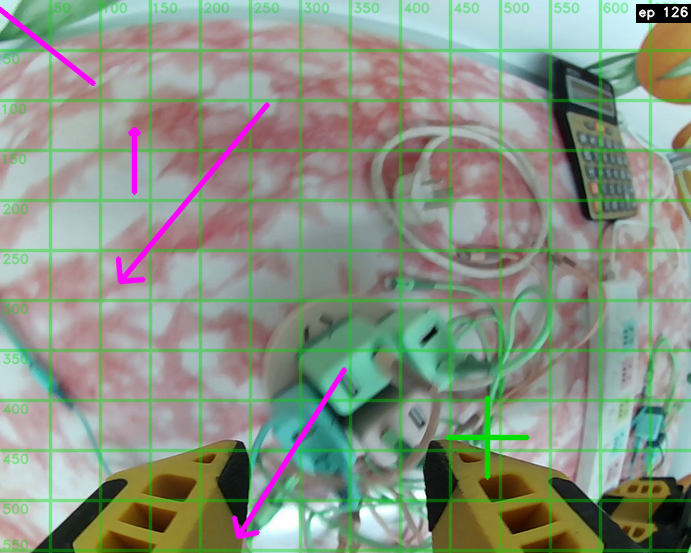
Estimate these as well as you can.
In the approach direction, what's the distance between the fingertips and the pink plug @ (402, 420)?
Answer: 5.1 centimeters
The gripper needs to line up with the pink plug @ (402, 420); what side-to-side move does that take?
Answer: right by 3.9 centimeters
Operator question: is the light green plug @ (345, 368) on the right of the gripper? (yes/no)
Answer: yes
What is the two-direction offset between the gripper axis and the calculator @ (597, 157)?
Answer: right by 31.1 centimeters; up by 6.3 centimeters
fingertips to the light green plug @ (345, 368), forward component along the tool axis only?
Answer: 6.0 centimeters
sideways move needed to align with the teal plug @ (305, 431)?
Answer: left by 0.6 centimeters
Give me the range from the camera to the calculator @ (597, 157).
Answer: 30.7 centimeters
